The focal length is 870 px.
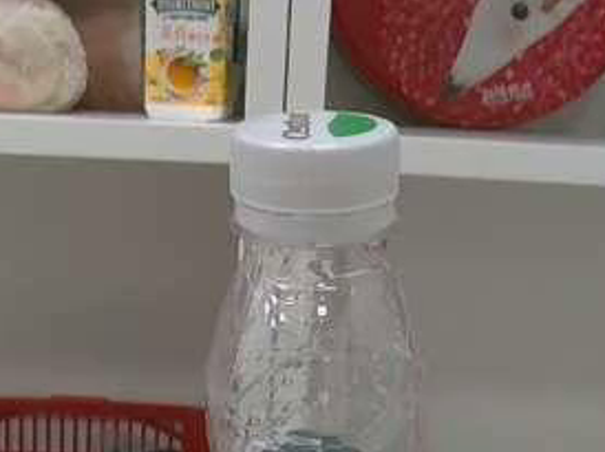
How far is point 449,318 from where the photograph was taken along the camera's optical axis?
2.273ft

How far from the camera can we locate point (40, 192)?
0.658 m

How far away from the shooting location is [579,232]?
2.248 feet

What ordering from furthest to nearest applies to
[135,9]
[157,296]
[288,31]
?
[157,296]
[135,9]
[288,31]

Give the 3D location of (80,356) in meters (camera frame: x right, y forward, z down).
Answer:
(-0.178, 0.679, 0.105)

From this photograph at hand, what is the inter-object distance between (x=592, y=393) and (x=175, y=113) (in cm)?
43.9

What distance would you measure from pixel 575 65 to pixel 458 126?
0.280 feet

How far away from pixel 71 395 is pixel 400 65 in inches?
14.27

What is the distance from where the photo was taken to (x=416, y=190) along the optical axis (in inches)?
26.57

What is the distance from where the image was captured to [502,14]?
1.904ft

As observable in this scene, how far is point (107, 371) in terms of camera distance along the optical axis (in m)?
0.683

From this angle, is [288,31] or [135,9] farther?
[135,9]

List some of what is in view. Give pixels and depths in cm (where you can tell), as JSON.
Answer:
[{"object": "clear plastic bottle", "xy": [312, 380]}, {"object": "red basket", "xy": [49, 446], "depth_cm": 67.7}]

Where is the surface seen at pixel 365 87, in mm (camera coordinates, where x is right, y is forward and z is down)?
(44, 627, -97)

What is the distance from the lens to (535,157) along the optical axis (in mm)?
436

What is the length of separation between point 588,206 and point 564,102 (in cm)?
12.3

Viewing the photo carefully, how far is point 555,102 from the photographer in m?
0.590
